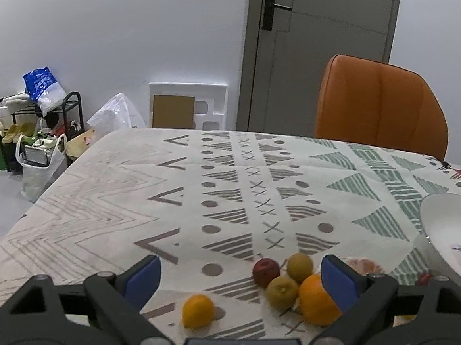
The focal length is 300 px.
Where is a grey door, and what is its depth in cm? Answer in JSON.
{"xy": [325, 4], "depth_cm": 140.2}
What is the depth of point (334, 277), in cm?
12.4
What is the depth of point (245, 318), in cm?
22.3
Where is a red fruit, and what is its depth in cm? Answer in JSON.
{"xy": [265, 272], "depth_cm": 24.7}
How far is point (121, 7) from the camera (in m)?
1.360
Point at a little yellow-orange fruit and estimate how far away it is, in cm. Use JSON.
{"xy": [198, 311], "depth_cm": 20.6}
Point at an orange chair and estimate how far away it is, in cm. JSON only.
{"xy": [380, 107], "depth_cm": 79.9}
